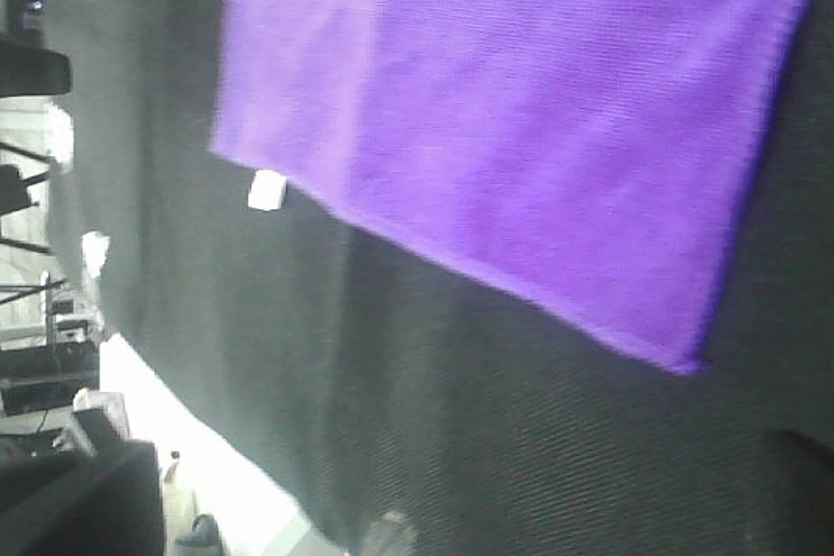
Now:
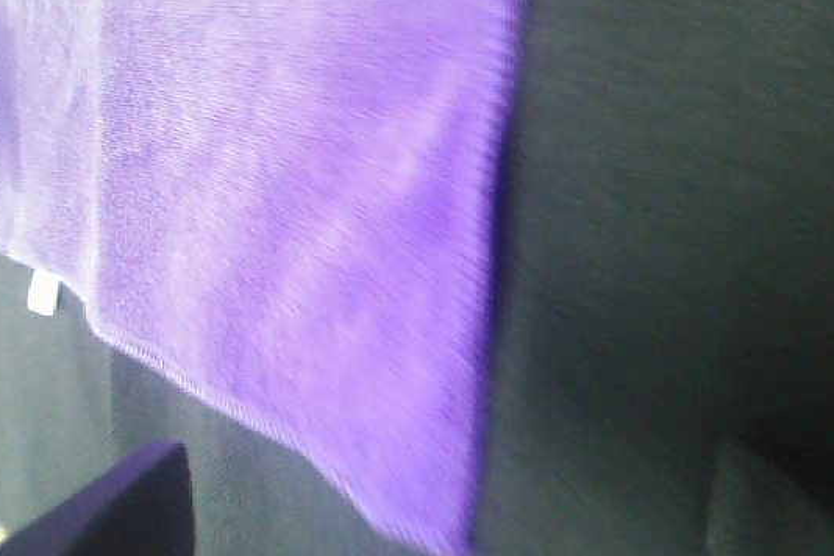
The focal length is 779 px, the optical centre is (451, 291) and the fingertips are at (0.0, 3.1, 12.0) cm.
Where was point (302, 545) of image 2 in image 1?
[524, 381]
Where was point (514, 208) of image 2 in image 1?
[799, 88]
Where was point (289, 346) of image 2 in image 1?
[541, 215]
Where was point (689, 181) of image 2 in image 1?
out of view
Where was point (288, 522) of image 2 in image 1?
[511, 364]
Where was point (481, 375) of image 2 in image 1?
[736, 222]
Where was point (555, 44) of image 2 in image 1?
out of view
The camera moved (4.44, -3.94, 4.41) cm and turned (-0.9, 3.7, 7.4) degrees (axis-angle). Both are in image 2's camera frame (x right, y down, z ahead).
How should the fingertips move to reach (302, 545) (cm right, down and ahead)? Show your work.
In image 1: (524, 381)
Lens distortion: small
With the camera's turn undone = (524, 381) rotated by (0.9, -3.7, -7.4) degrees = (484, 361)
Shift in y = 361 - 545 = -184 px
Pixels from centre = 361 - 291 = 70 px
Depth = (focal length * move down - pixels from centre * move ahead) / shift = (779 * (-3.94) - 70 * 4.41) / (-184) = (-3069.26 - 308.7) / (-184) = -3377.96 / (-184) = 18.4 cm
Right of the camera = (x - centre x) * depth / focal length = (302 - 451) * 18.4 / 779 = -3.5 cm
Down from the camera = (y - centre y) * depth / focal length = (545 - 291) * 18.4 / 779 = 6.0 cm
From the fingertips = (right, down, depth) - fingertips = (-3.5, 6.0, 18.4) - (0.0, 3.1, 12.0) = (-3.5, 2.9, 6.4) cm
Between the fingers? no
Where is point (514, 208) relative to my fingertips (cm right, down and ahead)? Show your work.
In image 1: (799, 88)
Lens distortion: small
With the camera's turn undone = (799, 88) rotated by (0.9, -3.7, -7.4) degrees = (713, 41)
Shift in x = 713 - 514 = 199 px
Pixels from centre = 713 - 451 = 262 px
Depth = (focal length * move right - pixels from centre * move ahead) / shift = (779 * 4.44 - 262 * 4.41) / 199 = (3458.76 - 1155.42) / 199 = 2303.34 / 199 = 11.6 cm
Right of the camera = (x - centre x) * depth / focal length = (514 - 451) * 11.6 / 779 = 0.9 cm
Down from the camera = (y - centre y) * depth / focal length = (208 - 291) * 11.6 / 779 = -1.2 cm
From the fingertips = (right, down, depth) - fingertips = (0.9, -1.2, 11.6) - (0.0, 3.1, 12.0) = (0.9, -4.3, -0.4) cm
Between the fingers? no
